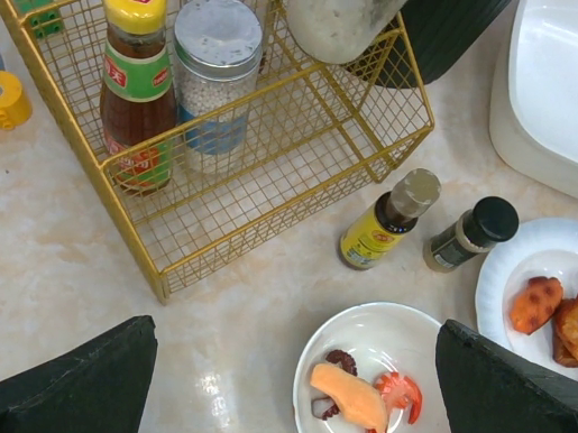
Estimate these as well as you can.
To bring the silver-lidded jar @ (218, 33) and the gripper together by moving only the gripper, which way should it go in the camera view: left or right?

left

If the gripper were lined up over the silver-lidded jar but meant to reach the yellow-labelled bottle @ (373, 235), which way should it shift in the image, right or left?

right

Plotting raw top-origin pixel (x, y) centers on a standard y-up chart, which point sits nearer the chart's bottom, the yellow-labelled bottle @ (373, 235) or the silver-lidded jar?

the silver-lidded jar

